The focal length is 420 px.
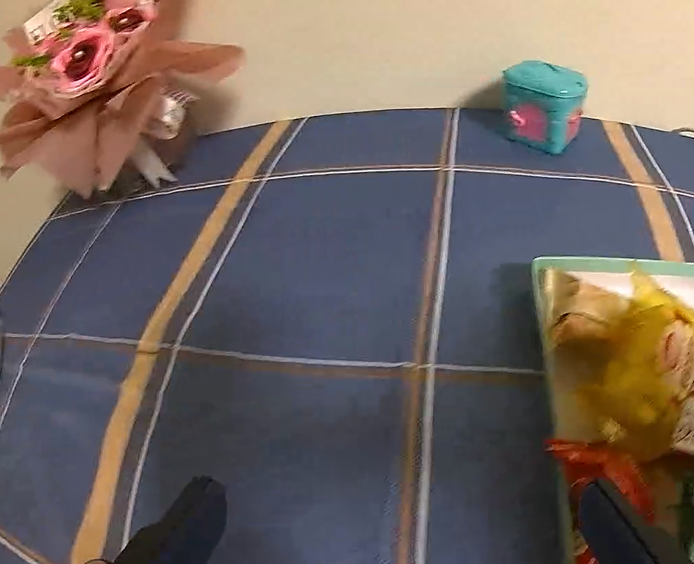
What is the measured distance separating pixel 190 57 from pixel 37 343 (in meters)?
0.35

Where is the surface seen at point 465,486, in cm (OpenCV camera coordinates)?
(6.5, 11.3, 20.9)

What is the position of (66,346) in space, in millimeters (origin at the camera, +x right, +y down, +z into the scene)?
(-292, 51, 362)

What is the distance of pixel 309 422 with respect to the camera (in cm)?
25.7

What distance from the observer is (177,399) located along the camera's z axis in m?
0.29

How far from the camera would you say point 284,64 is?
0.51 metres

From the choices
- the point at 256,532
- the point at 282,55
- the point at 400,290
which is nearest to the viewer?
the point at 256,532

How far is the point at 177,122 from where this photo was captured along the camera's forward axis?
17.08 inches

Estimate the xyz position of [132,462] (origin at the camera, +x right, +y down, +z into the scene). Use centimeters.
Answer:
(-16.2, 12.3, 26.1)

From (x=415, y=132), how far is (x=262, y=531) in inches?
17.18

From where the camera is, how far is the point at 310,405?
26.5cm

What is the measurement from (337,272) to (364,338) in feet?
0.23

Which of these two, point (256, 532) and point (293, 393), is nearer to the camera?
point (256, 532)

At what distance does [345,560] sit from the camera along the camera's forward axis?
0.19 metres

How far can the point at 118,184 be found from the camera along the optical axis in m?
0.54

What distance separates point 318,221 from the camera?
39.1 centimetres

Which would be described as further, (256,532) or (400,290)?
(400,290)

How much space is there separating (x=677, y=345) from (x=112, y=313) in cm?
45.1

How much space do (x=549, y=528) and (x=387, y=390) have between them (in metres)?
0.13

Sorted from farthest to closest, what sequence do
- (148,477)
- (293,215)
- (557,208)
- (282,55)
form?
(282,55), (293,215), (557,208), (148,477)

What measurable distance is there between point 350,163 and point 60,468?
40.9cm

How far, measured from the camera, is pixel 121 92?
1.139ft

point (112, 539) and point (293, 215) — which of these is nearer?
point (112, 539)
